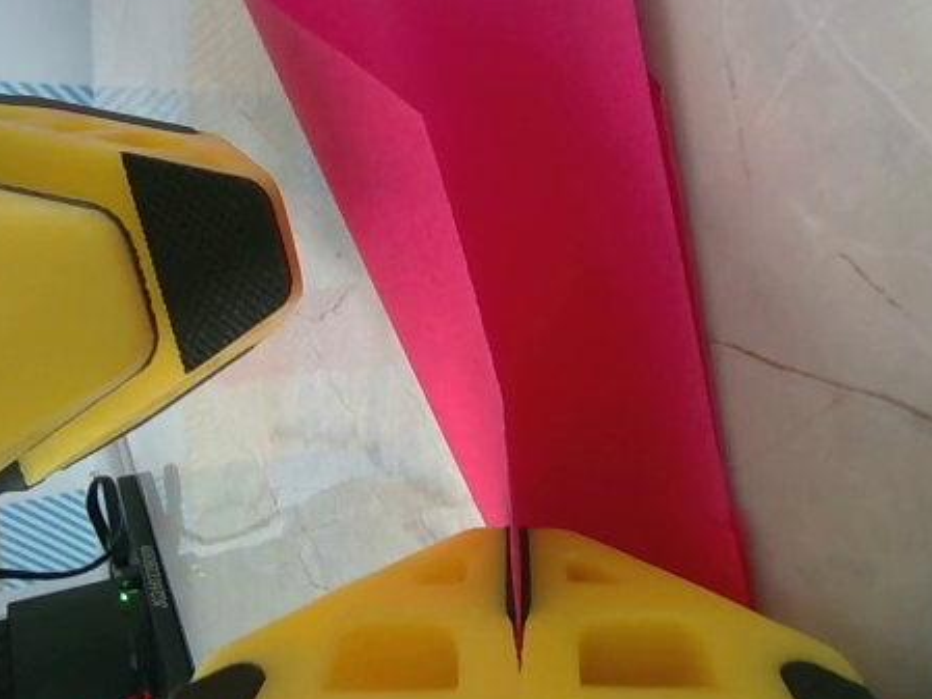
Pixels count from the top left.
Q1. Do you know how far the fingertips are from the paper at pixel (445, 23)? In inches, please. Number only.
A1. 2.9

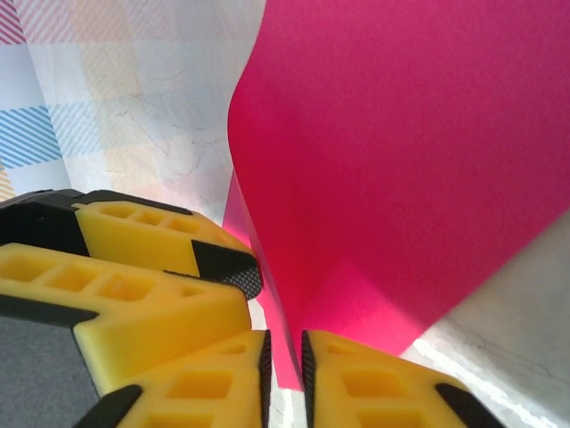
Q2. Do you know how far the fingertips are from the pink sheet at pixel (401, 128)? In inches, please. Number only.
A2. 2.5

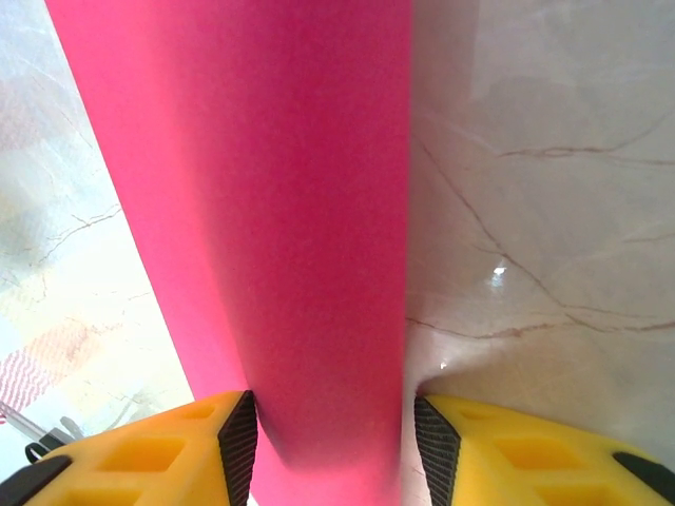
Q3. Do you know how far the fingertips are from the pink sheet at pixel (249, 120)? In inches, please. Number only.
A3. 2.6

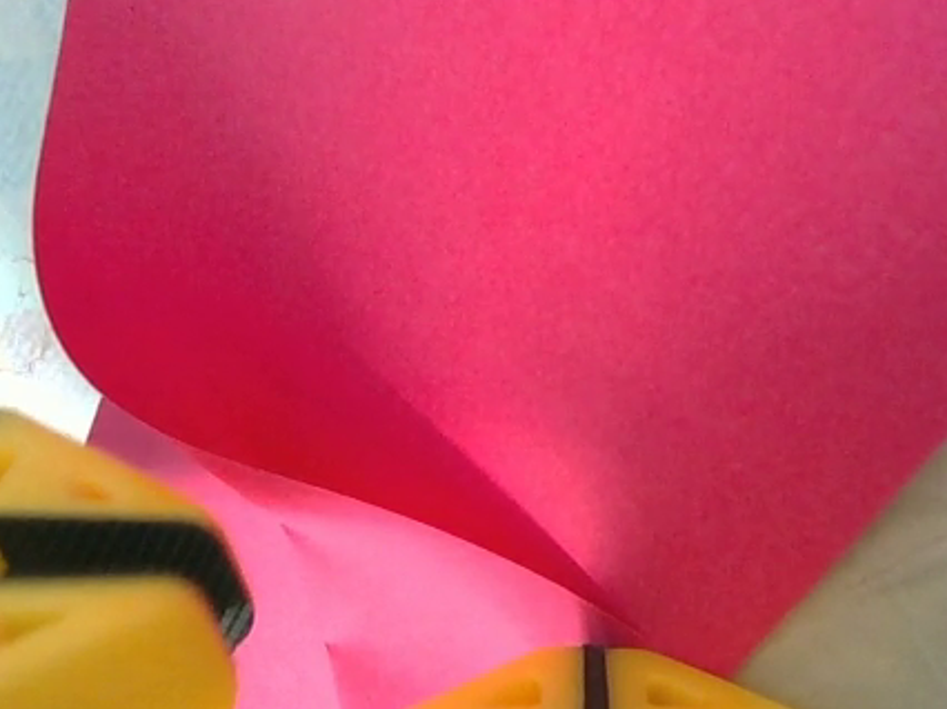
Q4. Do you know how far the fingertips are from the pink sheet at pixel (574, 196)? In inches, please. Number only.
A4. 2.1

